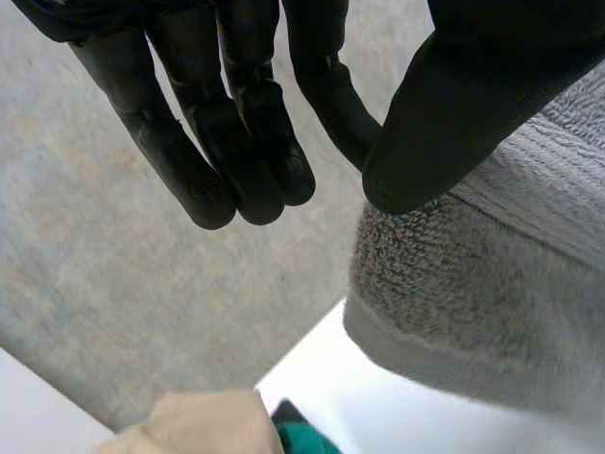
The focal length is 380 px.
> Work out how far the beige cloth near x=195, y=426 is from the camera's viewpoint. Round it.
29 centimeters
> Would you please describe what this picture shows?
A black robotic hand reaches over a grey towel at the edge of a white surface, with a mottled grey floor below and beige and green items at the bottom of the view.
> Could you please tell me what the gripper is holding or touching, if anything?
The black robotic hand appears to be touching a grey, fluffy towel with its thumb and a finger.
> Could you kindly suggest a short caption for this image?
Black robotic hand at a grey towel
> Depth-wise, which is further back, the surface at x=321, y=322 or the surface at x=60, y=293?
the surface at x=321, y=322
